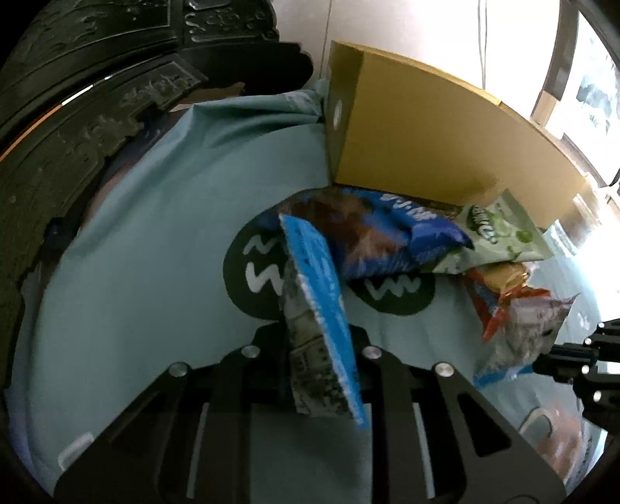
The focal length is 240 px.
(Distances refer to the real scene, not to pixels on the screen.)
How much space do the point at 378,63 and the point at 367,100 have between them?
26mm

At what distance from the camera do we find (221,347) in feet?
0.367

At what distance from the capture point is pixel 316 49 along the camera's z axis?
0.934 feet

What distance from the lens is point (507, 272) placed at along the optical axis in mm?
116

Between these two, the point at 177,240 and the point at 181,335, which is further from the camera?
the point at 177,240

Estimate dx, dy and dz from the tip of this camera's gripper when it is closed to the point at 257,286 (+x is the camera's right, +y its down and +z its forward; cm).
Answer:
(-3.0, -1.1, 0.6)

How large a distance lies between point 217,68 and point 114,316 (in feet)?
1.054

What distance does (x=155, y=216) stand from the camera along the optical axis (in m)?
0.157

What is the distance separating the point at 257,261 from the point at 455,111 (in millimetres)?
167

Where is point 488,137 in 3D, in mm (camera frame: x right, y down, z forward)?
(135, -83, 127)

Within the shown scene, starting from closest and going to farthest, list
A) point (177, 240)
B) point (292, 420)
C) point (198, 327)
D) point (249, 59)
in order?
1. point (292, 420)
2. point (198, 327)
3. point (177, 240)
4. point (249, 59)

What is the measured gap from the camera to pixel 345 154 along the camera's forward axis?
15.7 centimetres

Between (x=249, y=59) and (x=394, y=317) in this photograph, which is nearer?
(x=394, y=317)

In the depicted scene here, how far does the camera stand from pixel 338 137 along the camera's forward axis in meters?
0.167

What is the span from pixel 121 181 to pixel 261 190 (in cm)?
11.8

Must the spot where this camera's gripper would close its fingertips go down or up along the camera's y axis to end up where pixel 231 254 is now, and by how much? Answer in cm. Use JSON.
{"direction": "up", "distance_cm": 3.0}

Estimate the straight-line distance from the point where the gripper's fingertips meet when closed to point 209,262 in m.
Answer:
0.069

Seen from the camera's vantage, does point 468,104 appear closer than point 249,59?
Yes

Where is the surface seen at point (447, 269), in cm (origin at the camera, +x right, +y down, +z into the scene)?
(8.8, 1.4, 13.3)

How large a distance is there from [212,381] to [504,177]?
25.0 centimetres

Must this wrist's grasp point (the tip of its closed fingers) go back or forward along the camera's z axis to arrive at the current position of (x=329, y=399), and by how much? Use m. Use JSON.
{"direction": "back", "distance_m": 0.066}

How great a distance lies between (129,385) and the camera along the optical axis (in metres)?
0.085

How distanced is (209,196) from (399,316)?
0.541ft

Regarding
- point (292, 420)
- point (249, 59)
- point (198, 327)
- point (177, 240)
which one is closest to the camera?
point (292, 420)

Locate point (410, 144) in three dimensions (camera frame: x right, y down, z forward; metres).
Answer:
(0.070, -0.072, 0.145)

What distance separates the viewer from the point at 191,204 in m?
0.170

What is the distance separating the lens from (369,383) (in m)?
0.069
